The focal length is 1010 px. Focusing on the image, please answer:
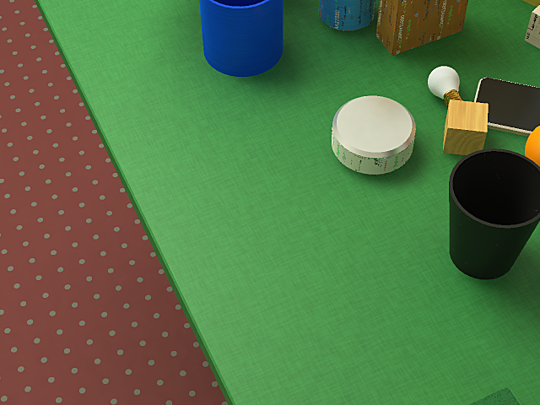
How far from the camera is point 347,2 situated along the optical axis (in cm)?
113.1

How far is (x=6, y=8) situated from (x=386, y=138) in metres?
1.57

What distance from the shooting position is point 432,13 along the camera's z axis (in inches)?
44.12

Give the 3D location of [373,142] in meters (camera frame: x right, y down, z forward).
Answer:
(0.104, -0.061, 1.024)

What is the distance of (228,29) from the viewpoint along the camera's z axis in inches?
42.34

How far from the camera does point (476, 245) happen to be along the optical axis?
0.92 metres

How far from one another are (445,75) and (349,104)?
0.11 meters

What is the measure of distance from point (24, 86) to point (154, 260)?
0.56 meters

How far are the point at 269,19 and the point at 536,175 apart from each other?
334 millimetres

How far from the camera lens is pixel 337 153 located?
3.426 ft

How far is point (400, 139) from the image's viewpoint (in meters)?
1.03

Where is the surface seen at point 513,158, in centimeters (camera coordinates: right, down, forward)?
(22.1, -4.0, 92.8)

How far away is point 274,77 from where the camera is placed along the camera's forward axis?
44.44 inches

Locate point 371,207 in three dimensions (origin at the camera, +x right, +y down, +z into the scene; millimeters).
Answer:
(102, 5, 1019)

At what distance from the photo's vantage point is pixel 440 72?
1.08m

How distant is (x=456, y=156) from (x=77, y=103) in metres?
1.28

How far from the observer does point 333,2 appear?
1138 mm
